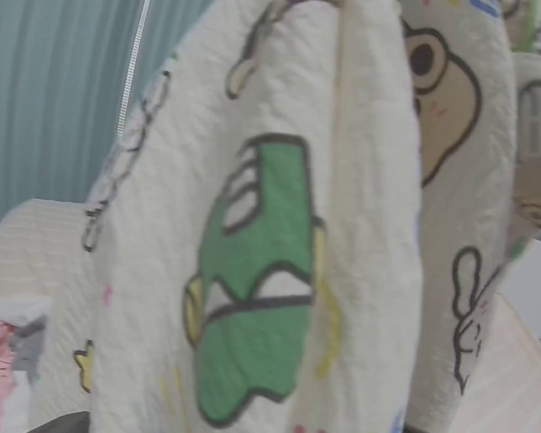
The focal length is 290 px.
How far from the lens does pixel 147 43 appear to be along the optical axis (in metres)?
1.218

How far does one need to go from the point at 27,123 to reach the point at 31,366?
1.391m

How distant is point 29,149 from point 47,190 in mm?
224

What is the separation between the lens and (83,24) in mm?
1044

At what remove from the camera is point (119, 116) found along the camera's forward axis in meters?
1.236

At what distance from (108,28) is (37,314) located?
1.377 m

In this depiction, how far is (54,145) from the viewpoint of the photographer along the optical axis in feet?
3.704

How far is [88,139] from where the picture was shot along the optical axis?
1192 millimetres

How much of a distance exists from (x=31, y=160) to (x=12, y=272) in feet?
3.184

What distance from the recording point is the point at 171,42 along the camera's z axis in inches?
50.38

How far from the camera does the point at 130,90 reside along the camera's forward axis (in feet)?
4.061

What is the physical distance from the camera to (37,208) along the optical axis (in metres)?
0.829

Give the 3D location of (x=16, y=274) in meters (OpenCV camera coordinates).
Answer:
(-0.520, 0.097, 0.439)

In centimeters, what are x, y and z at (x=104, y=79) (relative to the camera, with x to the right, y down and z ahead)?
(-73.7, -67.2, 115.8)

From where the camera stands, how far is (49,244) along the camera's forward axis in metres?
0.605

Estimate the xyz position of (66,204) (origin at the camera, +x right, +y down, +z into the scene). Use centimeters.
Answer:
(-78.6, -7.5, 95.0)

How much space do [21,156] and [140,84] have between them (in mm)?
667
